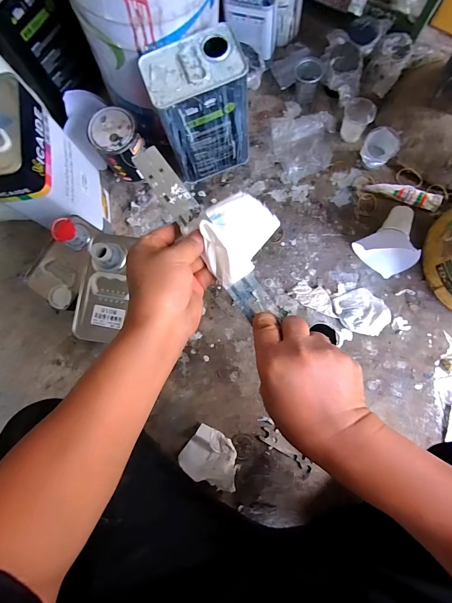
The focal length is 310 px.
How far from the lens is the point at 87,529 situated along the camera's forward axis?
0.278m

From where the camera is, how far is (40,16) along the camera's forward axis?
2.112 feet

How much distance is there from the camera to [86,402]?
261mm

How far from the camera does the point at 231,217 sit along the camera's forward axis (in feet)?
1.160

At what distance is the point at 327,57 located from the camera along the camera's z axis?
717mm

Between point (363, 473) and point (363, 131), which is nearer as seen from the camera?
point (363, 473)

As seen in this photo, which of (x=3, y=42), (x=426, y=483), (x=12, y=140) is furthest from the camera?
(x=3, y=42)

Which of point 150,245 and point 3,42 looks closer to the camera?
point 150,245

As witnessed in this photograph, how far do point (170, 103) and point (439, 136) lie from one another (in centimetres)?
57.8

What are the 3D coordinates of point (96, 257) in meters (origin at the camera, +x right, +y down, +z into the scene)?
(-0.197, -0.067, 0.470)

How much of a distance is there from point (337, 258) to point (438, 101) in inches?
15.20

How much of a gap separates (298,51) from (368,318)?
0.721 m

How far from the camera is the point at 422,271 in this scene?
0.689 meters

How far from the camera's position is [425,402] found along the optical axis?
2.159ft

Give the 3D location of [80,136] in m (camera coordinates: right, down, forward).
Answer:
(-0.368, -0.417, 0.783)

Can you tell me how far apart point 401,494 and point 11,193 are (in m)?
0.659

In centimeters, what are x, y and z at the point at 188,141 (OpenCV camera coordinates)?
(-7.6, -32.4, 62.4)

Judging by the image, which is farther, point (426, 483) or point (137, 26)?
point (137, 26)

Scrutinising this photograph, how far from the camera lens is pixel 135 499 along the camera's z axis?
1.084 ft

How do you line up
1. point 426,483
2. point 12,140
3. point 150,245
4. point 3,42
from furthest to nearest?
point 3,42 → point 12,140 → point 150,245 → point 426,483

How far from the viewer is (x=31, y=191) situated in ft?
1.724

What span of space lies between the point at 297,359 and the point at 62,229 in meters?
0.500

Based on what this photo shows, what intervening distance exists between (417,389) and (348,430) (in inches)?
20.37
